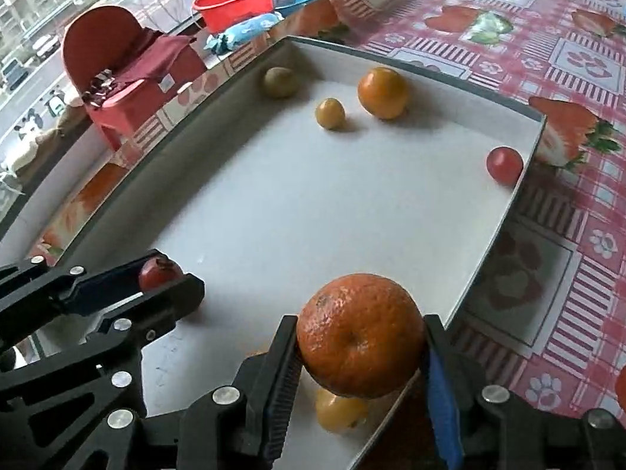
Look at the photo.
### Quick check: the large orange located at <359, 333> wider than 0.07 meters? (Y/N)
N

### Which of the small red fruit located at <504, 162> and the large orange located at <359, 333> is at the front, depth-wise?
the large orange

### what's the real distance the large orange located at <359, 333> to the small red fruit located at <504, 162>
~0.145 meters

